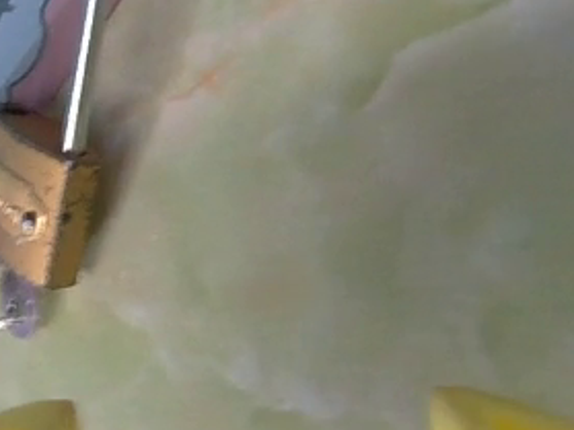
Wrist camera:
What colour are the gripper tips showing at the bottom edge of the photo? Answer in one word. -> Yellow
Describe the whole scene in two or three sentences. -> A blocky golden-brown object with a shiny metal rod sits at the left edge of a pale green, marble-like surface. Parts of pinkish, blue-grey and purple items show around it, and two gripper tips peek in at the bottom. Most of the surface is empty.
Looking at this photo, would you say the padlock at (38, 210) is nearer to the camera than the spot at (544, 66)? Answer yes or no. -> no
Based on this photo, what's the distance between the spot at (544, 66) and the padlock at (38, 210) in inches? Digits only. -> 4
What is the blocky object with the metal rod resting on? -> A marbled surface
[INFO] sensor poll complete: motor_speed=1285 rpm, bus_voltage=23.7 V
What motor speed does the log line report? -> 1285 rpm
